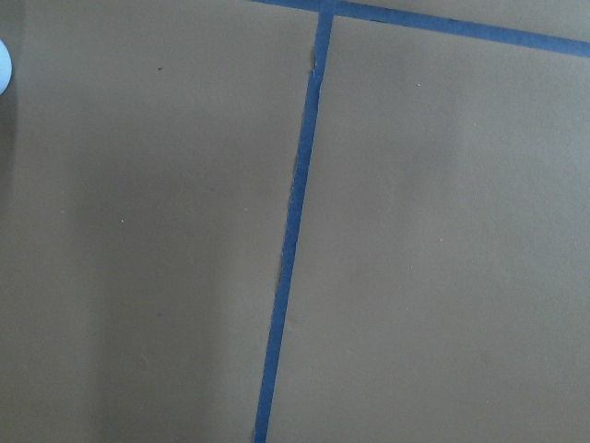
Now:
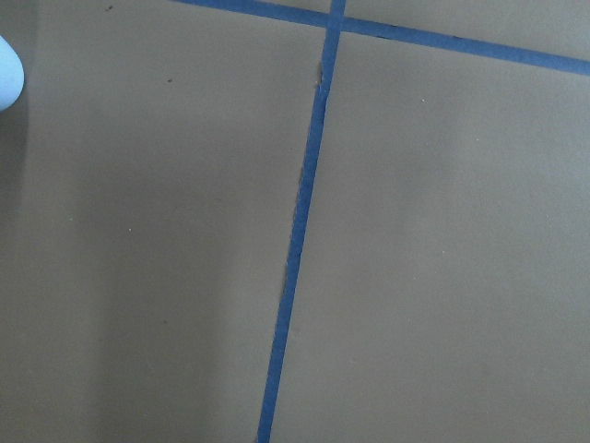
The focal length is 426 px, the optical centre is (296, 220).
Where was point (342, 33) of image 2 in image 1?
[335, 17]
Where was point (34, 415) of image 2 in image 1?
[29, 410]
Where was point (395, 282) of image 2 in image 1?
[393, 271]
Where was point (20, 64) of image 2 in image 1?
[7, 52]
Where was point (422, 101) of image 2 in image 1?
[418, 85]
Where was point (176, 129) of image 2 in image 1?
[167, 118]
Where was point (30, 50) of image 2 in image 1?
[18, 39]
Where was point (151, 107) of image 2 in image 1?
[141, 96]
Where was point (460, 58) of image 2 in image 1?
[456, 41]
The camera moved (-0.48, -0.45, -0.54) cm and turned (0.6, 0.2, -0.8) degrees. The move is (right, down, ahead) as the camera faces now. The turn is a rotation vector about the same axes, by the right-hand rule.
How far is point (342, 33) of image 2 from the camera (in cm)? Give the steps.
In image 1: (335, 17)
Lens distortion: small
Corrected for the turn = (335, 17) rotated by (-0.6, -0.2, 0.8) degrees = (336, 23)
Parallax in y = 23 - 33 = -10 px
Pixels from centre = 23 - 220 = -197 px
Depth = (focal length × move down - pixels from centre × move ahead) / parallax = (426 × (-0.45) - (-197) × (-0.54)) / (-10) = (-191.7 - 106.38) / (-10) = -298.08 / (-10) = 29.8 cm
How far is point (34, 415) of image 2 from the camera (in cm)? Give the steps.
In image 1: (29, 410)
Lens distortion: small
Corrected for the turn = (29, 410) rotated by (-0.6, -0.2, 0.8) degrees = (23, 412)
Parallax in x = 23 - 34 = -11 px
Pixels from centre = 23 - 296 = -273 px
Depth = (focal length × move right - pixels from centre × move ahead) / parallax = (426 × (-0.48) - (-273) × (-0.54)) / (-11) = (-204.48 - 147.42) / (-11) = -351.9 / (-11) = 32.0 cm
